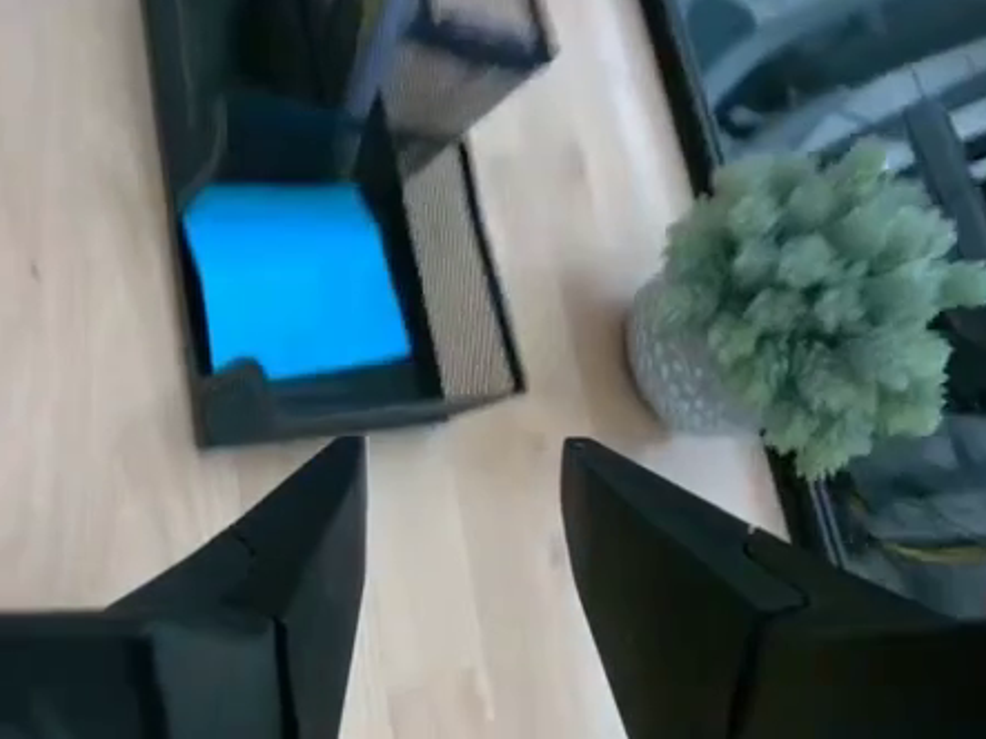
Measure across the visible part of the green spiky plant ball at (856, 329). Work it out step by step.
True size ≈ 14.1 cm
Edge pixels: (715, 175), (938, 418)
Size in the image = √((938 - 715)² + (418 - 175)²) = 330 px
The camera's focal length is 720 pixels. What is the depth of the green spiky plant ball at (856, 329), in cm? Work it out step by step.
Depth = focal length × true size / size in the image = 720 × 14.1 / 330 = 30.8 cm
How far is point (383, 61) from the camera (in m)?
0.241
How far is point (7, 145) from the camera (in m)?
0.223
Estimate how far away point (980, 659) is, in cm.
3.8
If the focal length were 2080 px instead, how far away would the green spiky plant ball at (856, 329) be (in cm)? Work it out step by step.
Depth = focal length × true size / size in the image = 2080 × 14.1 / 330 = 88.9 cm
